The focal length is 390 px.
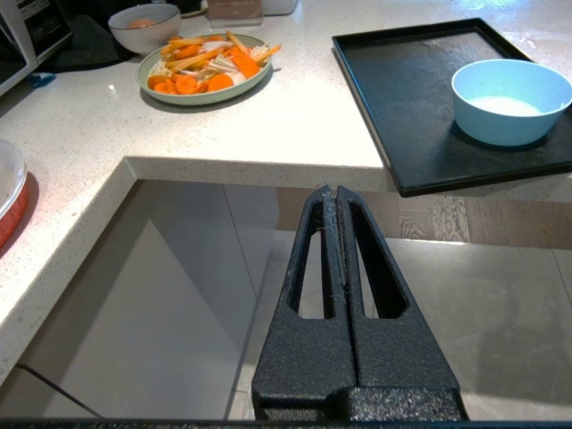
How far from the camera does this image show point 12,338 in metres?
0.326

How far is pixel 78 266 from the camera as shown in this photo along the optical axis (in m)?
0.399

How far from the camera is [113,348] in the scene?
0.492 meters

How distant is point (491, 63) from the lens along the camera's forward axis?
0.440 metres

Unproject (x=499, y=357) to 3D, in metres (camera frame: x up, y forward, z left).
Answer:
(-0.398, 1.047, -0.595)

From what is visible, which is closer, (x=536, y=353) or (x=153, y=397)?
(x=153, y=397)

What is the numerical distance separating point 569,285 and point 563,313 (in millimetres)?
114

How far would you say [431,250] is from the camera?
1.312m

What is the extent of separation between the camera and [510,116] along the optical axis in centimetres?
36.7

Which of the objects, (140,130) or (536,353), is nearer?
(140,130)

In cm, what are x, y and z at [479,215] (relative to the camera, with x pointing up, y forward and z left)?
(-0.7, 140.1, -71.5)

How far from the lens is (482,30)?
600 millimetres

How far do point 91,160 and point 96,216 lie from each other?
0.081 m

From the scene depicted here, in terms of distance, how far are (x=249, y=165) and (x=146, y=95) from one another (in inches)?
8.97

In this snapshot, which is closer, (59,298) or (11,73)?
(59,298)

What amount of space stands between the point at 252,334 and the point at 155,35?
2.621ft

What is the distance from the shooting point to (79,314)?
17.05 inches

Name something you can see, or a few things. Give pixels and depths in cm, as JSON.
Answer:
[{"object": "black tray", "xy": [396, 77], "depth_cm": 53.2}, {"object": "pale blue dish", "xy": [513, 100], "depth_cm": 44.8}]
